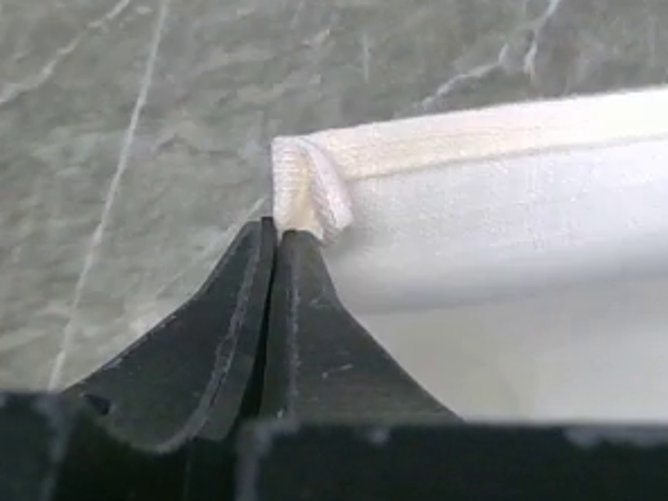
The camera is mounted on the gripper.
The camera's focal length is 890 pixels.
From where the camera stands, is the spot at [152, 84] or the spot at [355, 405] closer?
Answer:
The spot at [355, 405]
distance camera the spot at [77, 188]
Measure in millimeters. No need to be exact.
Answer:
Approximately 488 mm
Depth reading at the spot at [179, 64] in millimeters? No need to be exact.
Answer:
Approximately 496 mm
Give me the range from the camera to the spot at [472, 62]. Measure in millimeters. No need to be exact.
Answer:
Approximately 498 mm
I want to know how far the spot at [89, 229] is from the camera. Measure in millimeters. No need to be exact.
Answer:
Approximately 486 mm
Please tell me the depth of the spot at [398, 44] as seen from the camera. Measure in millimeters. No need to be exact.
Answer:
Approximately 498 mm
